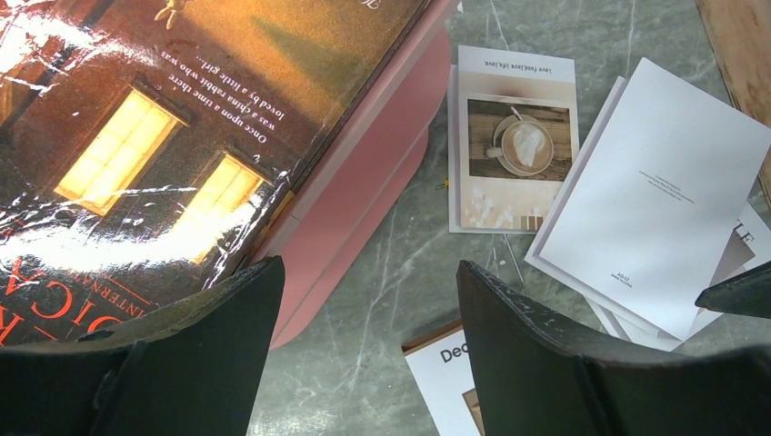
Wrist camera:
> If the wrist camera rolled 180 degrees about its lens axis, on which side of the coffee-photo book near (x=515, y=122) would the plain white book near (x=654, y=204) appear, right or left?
left
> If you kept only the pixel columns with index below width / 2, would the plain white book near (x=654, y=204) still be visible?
no
